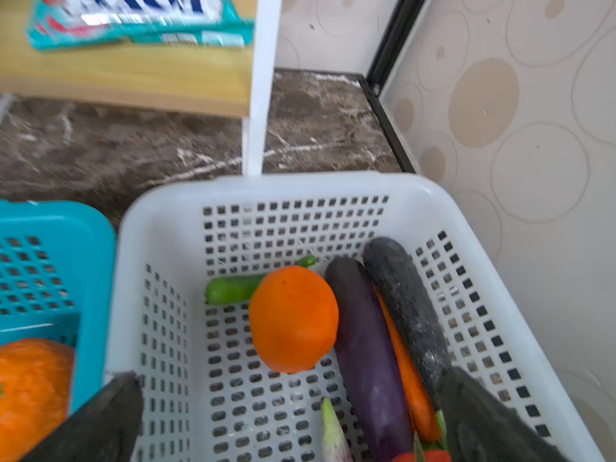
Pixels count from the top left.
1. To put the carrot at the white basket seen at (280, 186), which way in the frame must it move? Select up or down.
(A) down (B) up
(B)
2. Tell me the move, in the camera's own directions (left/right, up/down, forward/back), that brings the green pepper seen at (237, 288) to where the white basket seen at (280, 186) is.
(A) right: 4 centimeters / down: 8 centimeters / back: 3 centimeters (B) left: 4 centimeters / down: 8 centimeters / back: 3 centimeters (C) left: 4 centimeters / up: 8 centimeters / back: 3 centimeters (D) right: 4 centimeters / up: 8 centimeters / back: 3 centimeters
(D)
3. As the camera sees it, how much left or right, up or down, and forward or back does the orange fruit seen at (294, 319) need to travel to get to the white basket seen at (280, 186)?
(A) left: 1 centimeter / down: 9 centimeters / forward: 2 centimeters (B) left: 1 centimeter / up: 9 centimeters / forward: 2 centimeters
(B)
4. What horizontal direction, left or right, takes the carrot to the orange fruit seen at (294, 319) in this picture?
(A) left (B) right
(A)
